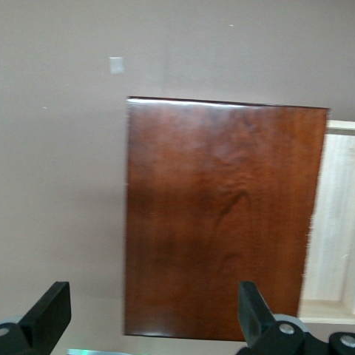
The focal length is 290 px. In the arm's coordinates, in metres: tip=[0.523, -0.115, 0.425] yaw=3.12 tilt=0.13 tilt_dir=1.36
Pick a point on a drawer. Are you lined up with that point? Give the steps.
Drawer: at (347, 221)
Where the gripper would land: (167, 192)
Offset right in the picture ≈ 0.299 m
Offset up in the picture ≈ -0.081 m
Picture right, in the arm's axes = (cos(yaw), sin(yaw)) = (cos(3.12), sin(3.12)) = (-1.000, 0.022)
Picture up, in the arm's axes = (-sin(yaw), cos(yaw)) = (-0.022, -1.000)
Move = offset right * picture right + offset up * picture up = 0.299 * (-1.000, 0.022) + (-0.081) * (-0.022, -1.000) = (-0.297, 0.088) m
New position = tip + move = (0.523, -0.115) + (-0.297, 0.088) = (0.226, -0.027) m
Length of the move = sqrt((-0.297)^2 + 0.088^2) = 0.310 m
Lined up (within 0.02 m)? 0.310 >= 0.02, so no
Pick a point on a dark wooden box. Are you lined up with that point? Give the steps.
Dark wooden box: at (224, 214)
Where the gripper would land: (167, 192)
Offset right in the picture ≈ 0.076 m
Offset up in the picture ≈ -0.032 m
Picture right, in the arm's axes = (cos(yaw), sin(yaw)) = (cos(3.12), sin(3.12)) = (-1.000, 0.022)
Picture up, in the arm's axes = (-sin(yaw), cos(yaw)) = (-0.022, -1.000)
Move = offset right * picture right + offset up * picture up = 0.076 * (-1.000, 0.022) + (-0.032) * (-0.022, -1.000) = (-0.075, 0.034) m
New position = tip + move = (0.523, -0.115) + (-0.075, 0.034) = (0.448, -0.081) m
Length of the move = sqrt((-0.075)^2 + 0.034^2) = 0.082 m
Lined up (within 0.02 m)? 0.082 >= 0.02, so no
